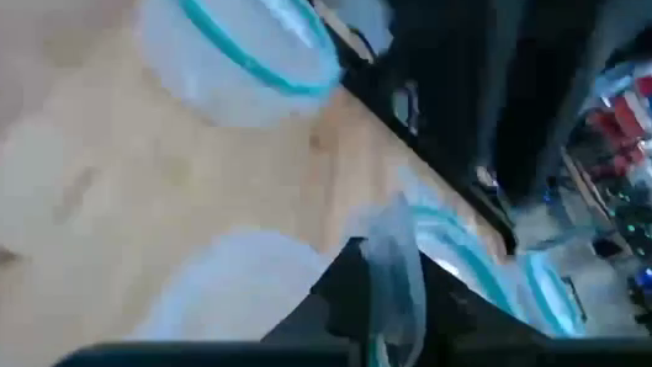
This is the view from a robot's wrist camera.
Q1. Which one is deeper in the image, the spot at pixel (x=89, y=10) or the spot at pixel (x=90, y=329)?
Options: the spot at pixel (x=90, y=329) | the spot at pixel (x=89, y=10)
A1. the spot at pixel (x=89, y=10)

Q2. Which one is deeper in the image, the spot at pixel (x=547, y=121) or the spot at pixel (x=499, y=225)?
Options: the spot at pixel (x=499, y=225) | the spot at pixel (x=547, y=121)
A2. the spot at pixel (x=499, y=225)

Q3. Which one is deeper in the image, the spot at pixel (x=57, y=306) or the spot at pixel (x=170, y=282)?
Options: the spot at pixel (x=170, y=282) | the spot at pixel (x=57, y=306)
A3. the spot at pixel (x=170, y=282)

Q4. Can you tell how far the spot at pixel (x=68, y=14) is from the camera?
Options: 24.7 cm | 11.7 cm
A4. 24.7 cm

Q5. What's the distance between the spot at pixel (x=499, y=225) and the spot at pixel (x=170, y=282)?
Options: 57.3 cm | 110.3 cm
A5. 57.3 cm

